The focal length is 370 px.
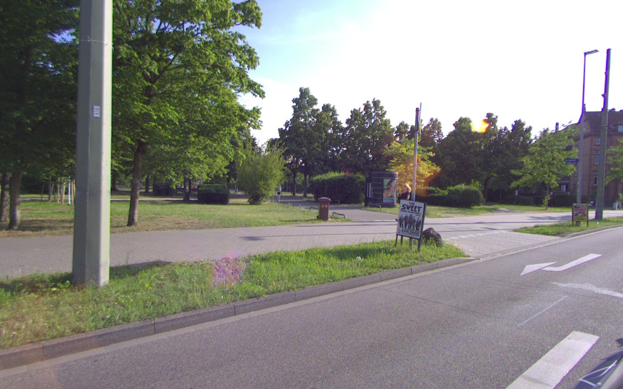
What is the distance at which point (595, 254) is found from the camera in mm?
10244

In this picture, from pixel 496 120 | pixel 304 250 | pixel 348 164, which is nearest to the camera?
pixel 304 250

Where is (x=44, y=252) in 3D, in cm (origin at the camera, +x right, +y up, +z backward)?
(-485, -102, -651)

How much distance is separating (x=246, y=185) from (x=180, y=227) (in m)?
17.1

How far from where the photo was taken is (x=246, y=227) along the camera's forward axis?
451 inches

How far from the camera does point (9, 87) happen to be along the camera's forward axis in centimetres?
842

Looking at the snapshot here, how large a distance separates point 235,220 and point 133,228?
4028 mm

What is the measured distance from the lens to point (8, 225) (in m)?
9.13

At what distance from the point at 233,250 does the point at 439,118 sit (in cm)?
5270

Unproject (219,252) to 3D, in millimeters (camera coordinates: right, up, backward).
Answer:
(-1860, -1116, -7370)

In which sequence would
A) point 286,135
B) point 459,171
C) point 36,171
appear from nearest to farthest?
point 36,171
point 286,135
point 459,171

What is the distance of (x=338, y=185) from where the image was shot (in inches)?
1268

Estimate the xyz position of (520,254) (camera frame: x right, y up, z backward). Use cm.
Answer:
(537, -149, -987)

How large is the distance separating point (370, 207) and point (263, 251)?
1832cm

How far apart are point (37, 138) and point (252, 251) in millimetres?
6170

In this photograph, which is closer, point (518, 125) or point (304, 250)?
point (304, 250)

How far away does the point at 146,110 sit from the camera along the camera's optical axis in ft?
29.2

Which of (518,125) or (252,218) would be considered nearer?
(252,218)

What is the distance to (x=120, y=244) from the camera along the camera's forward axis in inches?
300

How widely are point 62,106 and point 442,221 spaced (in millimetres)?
17921

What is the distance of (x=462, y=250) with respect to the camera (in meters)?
9.69

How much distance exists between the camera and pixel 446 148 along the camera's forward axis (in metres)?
53.9

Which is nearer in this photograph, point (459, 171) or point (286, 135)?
point (286, 135)
